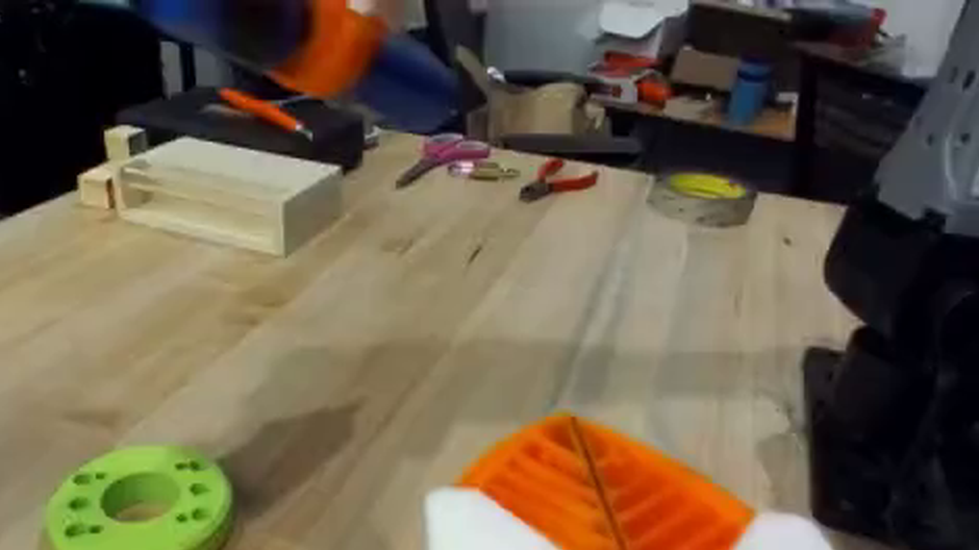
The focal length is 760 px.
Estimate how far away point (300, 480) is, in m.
0.424
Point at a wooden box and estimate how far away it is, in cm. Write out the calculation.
Position in the image: (226, 192)
Endpoints: (117, 174), (336, 216)
Apparent size = sqrt((336 - 117)^2 + (216 - 174)^2) = 223 px
Actual size: about 20.9 cm
Depth = focal length * actual size / apparent size = 760 * 20.9 / 223 = 71.2 cm
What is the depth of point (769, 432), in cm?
48.7
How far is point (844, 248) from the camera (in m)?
0.421
